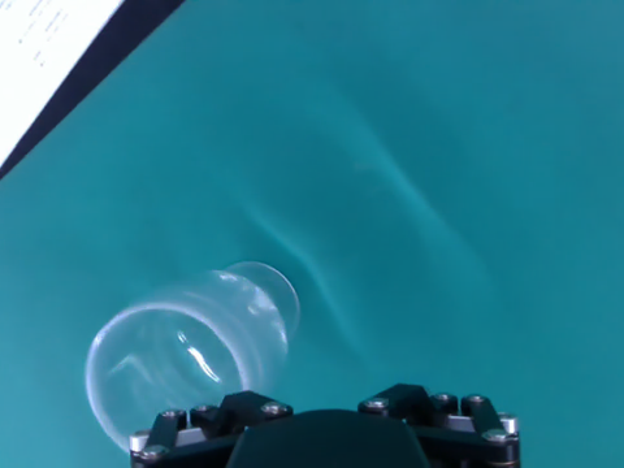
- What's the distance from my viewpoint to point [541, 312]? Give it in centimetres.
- 36.7 cm
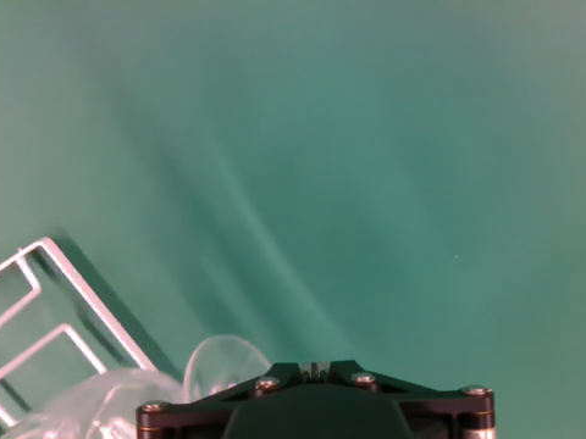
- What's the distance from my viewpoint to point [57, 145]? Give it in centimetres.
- 38.6 cm
